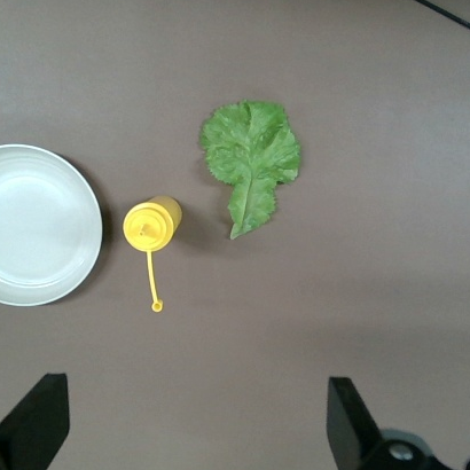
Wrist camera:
The green lettuce leaf at (249, 143) is to the right of the end effector, true?
Yep
how much sideways and how much vertical for the gripper to target the yellow squeeze bottle at (153, 220)
Give it in centimetres. No need to be exact.
6 cm to the left and 4 cm up should do it.
Is it an upward or downward move in the gripper's image to point at the green lettuce leaf at (249, 143)?
Should be up.
Tell me how much farther the gripper must advance to line up with the green lettuce leaf at (249, 143). Give it in centimetres. No need to be exact.
That'd be 39 cm.
